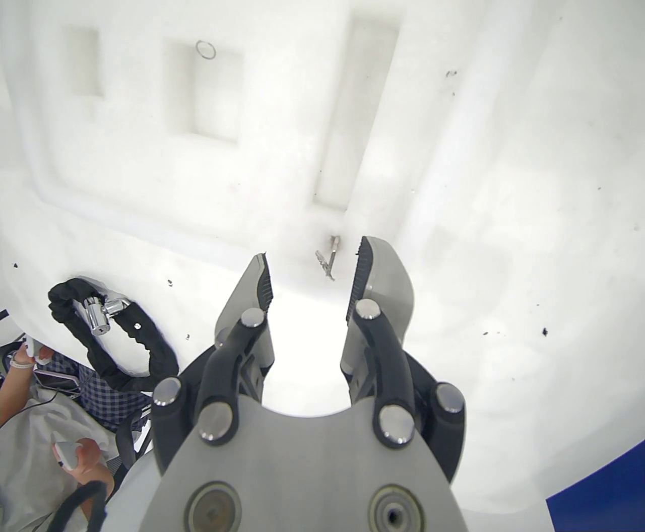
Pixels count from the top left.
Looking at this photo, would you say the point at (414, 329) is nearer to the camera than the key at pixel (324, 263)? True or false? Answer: false
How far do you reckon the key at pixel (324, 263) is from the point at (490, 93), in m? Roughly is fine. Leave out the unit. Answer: 0.12
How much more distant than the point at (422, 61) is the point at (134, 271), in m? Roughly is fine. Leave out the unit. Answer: 0.17
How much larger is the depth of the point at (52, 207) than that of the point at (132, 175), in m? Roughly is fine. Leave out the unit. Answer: 0.09
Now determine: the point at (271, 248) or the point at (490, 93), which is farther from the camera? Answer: point at (271, 248)
